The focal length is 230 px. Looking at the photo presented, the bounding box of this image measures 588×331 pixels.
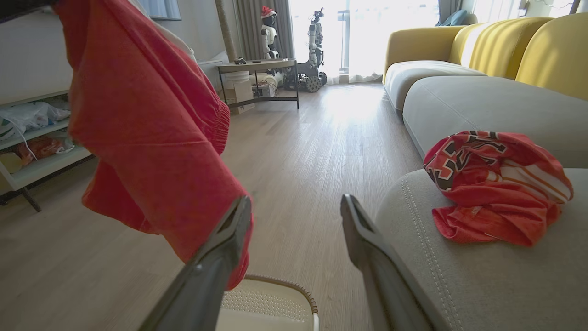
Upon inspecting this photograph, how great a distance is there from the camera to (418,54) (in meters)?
2.531

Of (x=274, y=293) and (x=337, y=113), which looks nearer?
(x=274, y=293)

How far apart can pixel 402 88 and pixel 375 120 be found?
0.325m

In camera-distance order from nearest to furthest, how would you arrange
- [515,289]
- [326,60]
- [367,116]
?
1. [515,289]
2. [367,116]
3. [326,60]

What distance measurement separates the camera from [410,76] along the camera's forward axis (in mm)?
1660

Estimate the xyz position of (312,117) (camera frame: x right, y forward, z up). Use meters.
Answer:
(0.186, 2.138, 0.444)

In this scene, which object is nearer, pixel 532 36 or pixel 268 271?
pixel 268 271

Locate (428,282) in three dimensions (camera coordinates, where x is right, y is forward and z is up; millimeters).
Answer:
(165, 276, -143)

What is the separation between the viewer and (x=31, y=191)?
4.299 ft

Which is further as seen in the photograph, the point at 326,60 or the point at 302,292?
the point at 326,60

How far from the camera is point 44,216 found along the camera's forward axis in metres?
1.070

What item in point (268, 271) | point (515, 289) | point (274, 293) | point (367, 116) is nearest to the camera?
point (515, 289)

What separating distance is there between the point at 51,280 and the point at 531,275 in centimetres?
119.5

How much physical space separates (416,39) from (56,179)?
11.148 feet

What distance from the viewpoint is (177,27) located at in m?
2.380

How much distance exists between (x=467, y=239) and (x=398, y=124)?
5.455 feet

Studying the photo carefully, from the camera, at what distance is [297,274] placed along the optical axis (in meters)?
0.679

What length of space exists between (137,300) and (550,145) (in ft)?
3.762

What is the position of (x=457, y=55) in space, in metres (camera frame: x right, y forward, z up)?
(1.615, 2.200, 1.079)

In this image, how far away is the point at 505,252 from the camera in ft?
0.853

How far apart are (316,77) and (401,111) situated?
186.5cm

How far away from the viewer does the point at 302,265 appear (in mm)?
705

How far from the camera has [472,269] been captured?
26.0 centimetres
